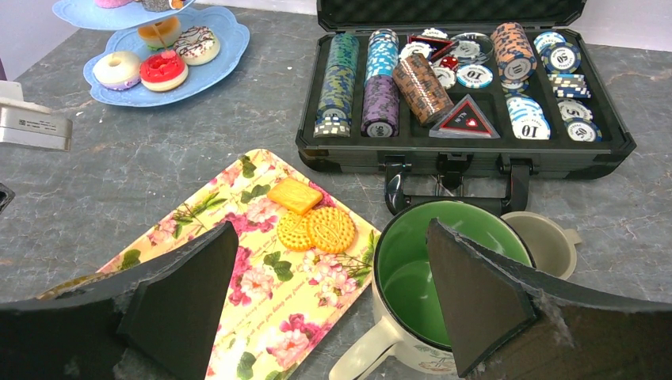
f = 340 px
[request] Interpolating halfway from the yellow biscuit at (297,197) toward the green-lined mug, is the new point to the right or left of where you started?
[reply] right
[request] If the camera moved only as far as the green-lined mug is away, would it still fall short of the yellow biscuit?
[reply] yes
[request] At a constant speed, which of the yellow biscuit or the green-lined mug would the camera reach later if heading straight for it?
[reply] the yellow biscuit
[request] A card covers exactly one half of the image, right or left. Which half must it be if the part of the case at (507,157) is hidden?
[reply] right
